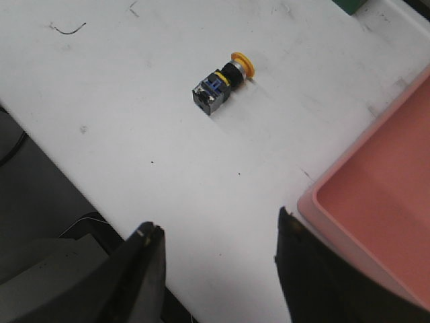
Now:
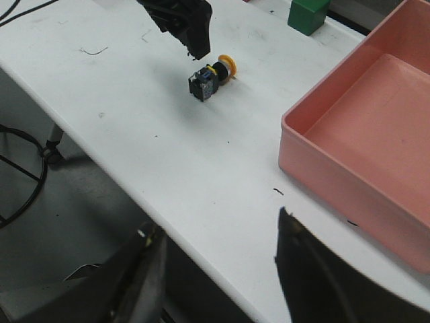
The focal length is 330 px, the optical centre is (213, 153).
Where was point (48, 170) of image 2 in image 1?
hidden
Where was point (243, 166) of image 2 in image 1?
[256, 208]
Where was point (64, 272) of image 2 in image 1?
[63, 217]
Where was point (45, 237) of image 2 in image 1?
[40, 182]
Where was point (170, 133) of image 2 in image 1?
[170, 159]
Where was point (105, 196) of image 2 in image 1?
hidden
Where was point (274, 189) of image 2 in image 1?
hidden
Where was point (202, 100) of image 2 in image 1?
[209, 113]
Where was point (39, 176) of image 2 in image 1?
hidden
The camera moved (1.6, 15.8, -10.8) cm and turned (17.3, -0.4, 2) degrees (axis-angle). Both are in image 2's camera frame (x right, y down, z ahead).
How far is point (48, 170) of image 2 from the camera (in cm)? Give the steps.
Same point in image 1: hidden, so can't triangulate
Depth by eye ~ 129.1 cm
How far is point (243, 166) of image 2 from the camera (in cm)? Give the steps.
Same point in image 1: (256, 208)
Lens distortion: small
Corrected for the turn = (256, 208) rotated by (-17.3, 0.4, -2) degrees = (267, 318)
Shift in y = 318 - 166 = 152 px
Pixels from centre = 318 - 153 = 165 px
Depth = (focal length * move down - pixels from centre * move ahead) / shift = (330 * 15.8 - 165 * (-10.8)) / 152 = (5214 - (-1782)) / 152 = 6996 / 152 = 46.0 cm
